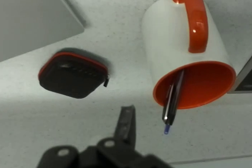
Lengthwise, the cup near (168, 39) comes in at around 12 centimetres.
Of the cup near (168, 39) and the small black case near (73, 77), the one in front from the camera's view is the cup.
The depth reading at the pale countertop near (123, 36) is 32 centimetres.
